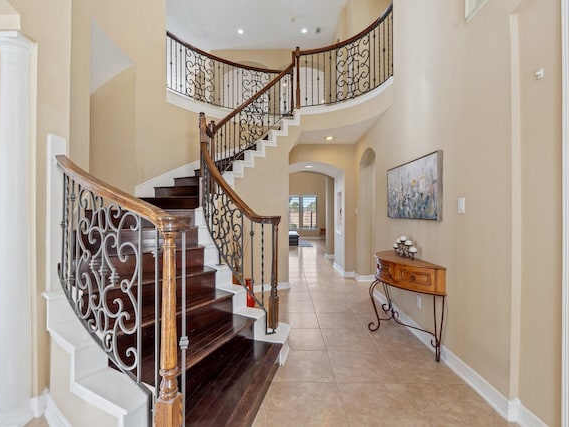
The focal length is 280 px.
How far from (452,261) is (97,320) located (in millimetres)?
2627

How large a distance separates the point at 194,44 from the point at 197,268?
6897 mm

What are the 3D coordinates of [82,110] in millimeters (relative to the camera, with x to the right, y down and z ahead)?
(-1716, -875, 2395)

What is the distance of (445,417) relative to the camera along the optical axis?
1.86 meters

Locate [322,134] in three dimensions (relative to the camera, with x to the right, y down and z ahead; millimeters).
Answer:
(668, -1391, 5016)

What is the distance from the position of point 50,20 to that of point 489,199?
3114 mm

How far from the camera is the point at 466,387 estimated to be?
217 cm

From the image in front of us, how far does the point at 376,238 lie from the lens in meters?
4.47

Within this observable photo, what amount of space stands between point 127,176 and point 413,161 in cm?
368

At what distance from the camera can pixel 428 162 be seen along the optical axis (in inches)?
111

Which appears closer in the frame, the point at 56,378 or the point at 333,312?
the point at 56,378

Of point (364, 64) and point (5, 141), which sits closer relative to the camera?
point (5, 141)

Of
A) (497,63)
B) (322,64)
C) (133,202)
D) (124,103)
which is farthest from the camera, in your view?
(322,64)

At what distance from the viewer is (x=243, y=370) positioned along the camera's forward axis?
6.77 ft

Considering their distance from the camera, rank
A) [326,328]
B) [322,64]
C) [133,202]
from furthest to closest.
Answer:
[322,64] → [326,328] → [133,202]

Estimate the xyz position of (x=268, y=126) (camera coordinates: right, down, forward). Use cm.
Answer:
(-32, -173, 564)

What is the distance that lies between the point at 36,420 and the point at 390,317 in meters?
3.43

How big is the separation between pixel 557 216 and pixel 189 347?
7.58 feet

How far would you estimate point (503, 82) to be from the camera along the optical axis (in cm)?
190

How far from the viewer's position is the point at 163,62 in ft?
14.3

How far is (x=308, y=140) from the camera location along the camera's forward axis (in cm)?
538

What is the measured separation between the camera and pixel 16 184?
160cm

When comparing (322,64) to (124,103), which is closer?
(124,103)
